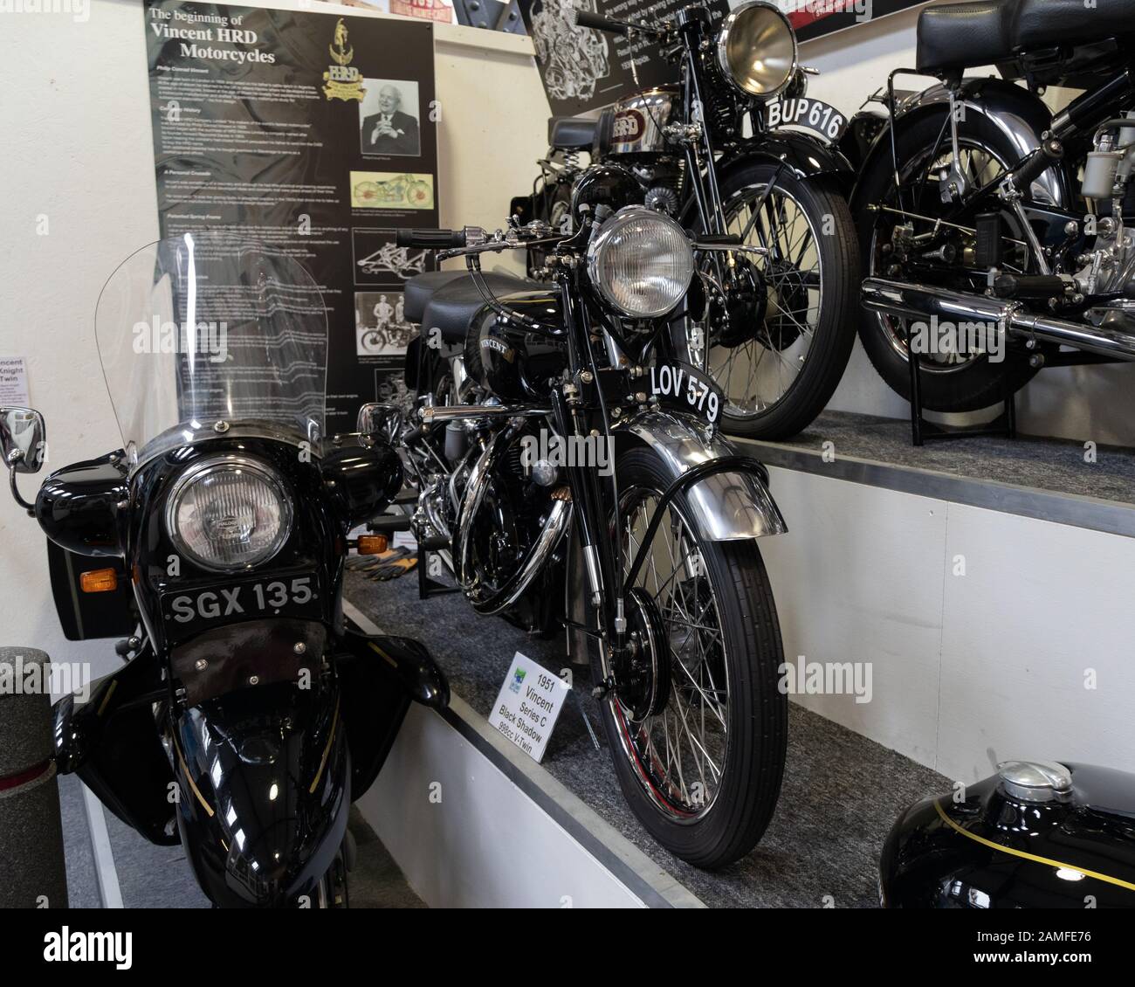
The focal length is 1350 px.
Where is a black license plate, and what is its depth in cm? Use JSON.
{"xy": [241, 602], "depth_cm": 200.2}
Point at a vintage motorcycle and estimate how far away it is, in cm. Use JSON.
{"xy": [604, 501], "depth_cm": 213.0}
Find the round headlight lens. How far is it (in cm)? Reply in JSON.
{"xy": [228, 514], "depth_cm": 196.0}
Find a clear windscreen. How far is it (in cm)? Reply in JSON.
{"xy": [211, 345], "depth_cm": 212.4}
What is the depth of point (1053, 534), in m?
2.04
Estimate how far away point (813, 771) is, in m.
2.24
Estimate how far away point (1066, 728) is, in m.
2.02
